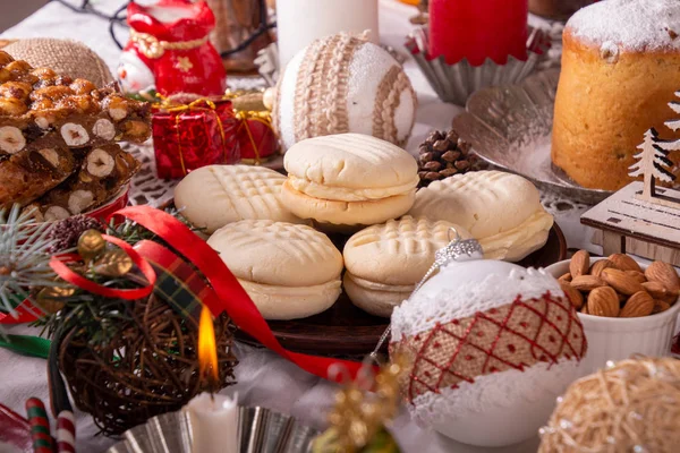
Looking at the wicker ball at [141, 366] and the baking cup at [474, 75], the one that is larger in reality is the baking cup.
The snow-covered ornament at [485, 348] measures 3 inches across.
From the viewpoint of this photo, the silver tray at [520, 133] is 32 inches away.
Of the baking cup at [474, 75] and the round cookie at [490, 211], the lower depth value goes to the round cookie.
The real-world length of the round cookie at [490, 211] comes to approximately 3 inches.
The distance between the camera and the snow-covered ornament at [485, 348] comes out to 19 inches.
